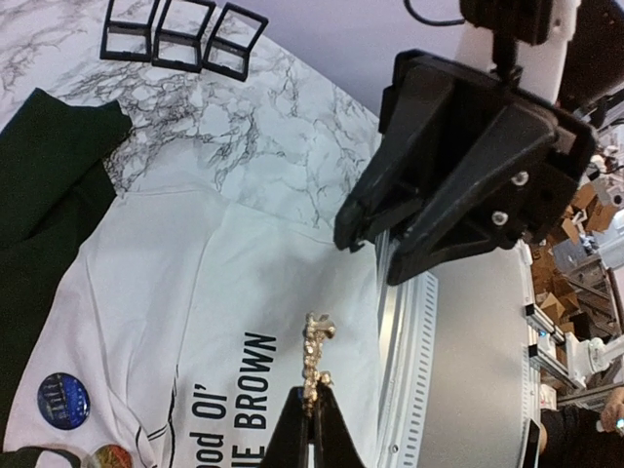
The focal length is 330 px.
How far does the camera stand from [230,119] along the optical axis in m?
0.398

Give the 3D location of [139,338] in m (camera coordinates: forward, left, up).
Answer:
(0.231, 0.134, -0.087)

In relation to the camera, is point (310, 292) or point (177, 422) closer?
point (177, 422)

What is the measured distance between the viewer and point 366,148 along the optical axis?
1.760 feet

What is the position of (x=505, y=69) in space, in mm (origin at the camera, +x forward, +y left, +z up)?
(115, -85, 69)

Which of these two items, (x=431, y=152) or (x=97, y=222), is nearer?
(x=431, y=152)

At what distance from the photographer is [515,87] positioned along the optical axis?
4.56 inches

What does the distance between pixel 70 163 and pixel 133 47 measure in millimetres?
210

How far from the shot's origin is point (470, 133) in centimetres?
12.5

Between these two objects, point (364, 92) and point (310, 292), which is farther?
point (364, 92)

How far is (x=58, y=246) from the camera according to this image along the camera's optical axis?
7.97 inches

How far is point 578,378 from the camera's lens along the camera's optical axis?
0.690m

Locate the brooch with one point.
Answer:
(314, 366)

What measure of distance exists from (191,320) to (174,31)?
0.399m

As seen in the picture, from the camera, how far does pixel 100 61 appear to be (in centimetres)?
31.9

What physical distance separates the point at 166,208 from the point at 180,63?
22.0cm

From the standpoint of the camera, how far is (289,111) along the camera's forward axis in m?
0.468

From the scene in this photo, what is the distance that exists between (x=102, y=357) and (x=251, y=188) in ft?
0.770
